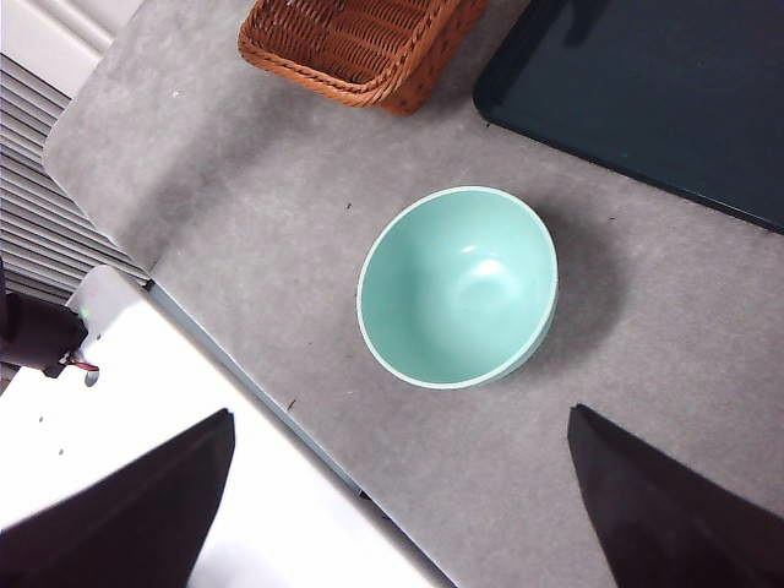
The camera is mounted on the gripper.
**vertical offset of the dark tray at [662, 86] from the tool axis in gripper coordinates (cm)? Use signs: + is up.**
7

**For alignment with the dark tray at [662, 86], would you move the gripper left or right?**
right

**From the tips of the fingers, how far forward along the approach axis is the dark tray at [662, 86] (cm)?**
26

